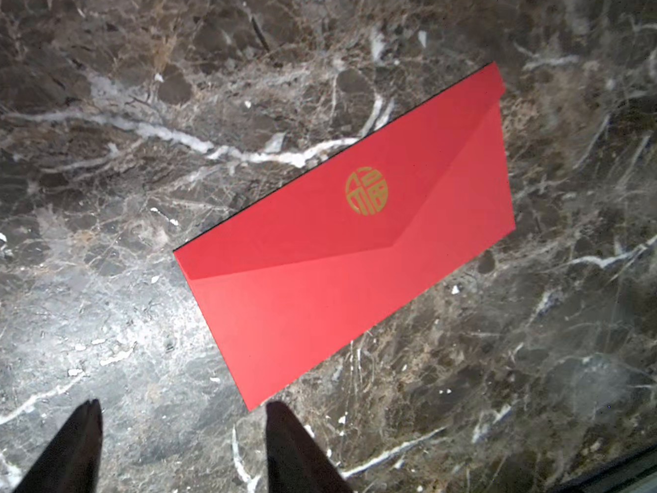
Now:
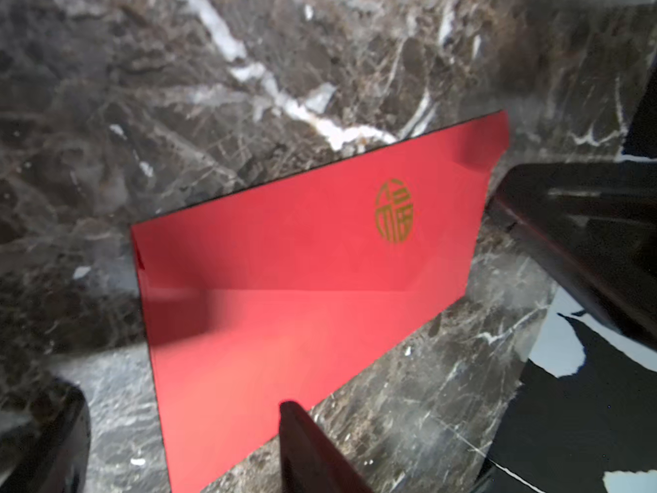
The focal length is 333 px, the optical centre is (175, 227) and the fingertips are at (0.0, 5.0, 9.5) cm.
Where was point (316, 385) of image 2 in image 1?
[346, 326]
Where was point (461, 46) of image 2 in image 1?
[403, 48]
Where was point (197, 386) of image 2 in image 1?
[241, 332]
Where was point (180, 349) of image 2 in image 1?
[221, 311]
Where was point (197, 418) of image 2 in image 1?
[248, 352]
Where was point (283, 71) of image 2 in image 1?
[241, 141]
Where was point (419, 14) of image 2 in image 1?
[344, 54]
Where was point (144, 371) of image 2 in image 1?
[203, 326]
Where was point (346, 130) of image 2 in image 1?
[305, 152]
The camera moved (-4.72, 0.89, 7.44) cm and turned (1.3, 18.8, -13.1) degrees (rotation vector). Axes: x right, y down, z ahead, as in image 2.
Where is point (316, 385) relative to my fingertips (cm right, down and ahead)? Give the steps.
Same point in image 1: (346, 326)
Lens distortion: small
Corrected for the turn = (346, 326) rotated by (-1.3, -18.8, 13.1) degrees = (201, 346)
Shift in x = 201 - 316 = -115 px
Pixels from centre = 201 - 175 = 26 px
Depth = (focal length * move right - pixels from centre * move ahead) / shift = (333 * (-4.72) - 26 * 7.44) / (-115) = (-1571.76 - 193.44) / (-115) = -1765.2 / (-115) = 15.3 cm
Right of the camera: about 6.5 cm
Down from the camera: about 6.8 cm
From the fingertips = (right, down, depth) - fingertips = (6.5, 6.8, 15.3) - (0.0, 5.0, 9.5) = (6.5, 1.8, 5.8) cm
Is that point where the fingertips would close? no
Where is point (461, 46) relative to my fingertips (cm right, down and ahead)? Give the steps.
Same point in image 1: (403, 48)
Lens distortion: small
Corrected for the turn = (403, 48) rotated by (-1.3, -18.8, 13.1) degrees = (294, 120)
Shift in x = 294 - 461 = -167 px
Pixels from centre = 294 - 175 = 119 px
Depth = (focal length * move right - pixels from centre * move ahead) / shift = (333 * (-4.72) - 119 * 7.44) / (-167) = (-1571.76 - 885.36) / (-167) = -2457.12 / (-167) = 14.7 cm
Right of the camera: about 12.7 cm
Down from the camera: about -7.5 cm
From the fingertips = (right, down, depth) - fingertips = (12.7, -7.5, 14.7) - (0.0, 5.0, 9.5) = (12.7, -12.5, 5.2) cm
Is that point where the fingertips would close? no
